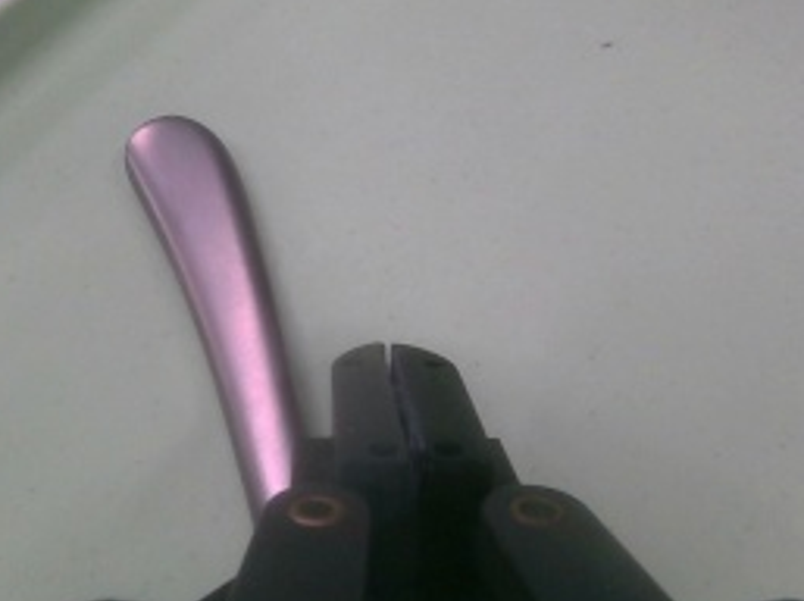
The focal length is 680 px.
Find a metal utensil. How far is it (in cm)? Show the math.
Position in the image: (208, 251)
Endpoints: (195, 321), (271, 293)
Span in pixels = sqrt((271 - 195)^2 + (321 - 293)^2) = 81 px
Real span: about 1.4 cm
Depth = focal length * real span / span in pixels = 680 * 1.4 / 81 = 11.8 cm
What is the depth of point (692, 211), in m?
0.131
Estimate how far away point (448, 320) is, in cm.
12.3
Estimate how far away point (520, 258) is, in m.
0.127
